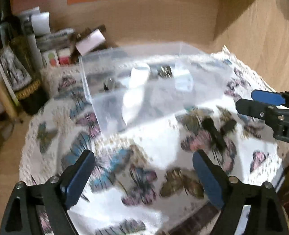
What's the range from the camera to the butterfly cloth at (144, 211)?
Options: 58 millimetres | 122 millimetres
122 millimetres
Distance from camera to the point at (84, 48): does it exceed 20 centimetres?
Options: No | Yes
Yes
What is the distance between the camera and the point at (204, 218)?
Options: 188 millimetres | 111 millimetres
111 millimetres
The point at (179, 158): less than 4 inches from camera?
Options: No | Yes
No
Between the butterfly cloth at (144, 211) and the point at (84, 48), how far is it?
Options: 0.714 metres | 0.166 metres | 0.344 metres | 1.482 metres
0.344 metres
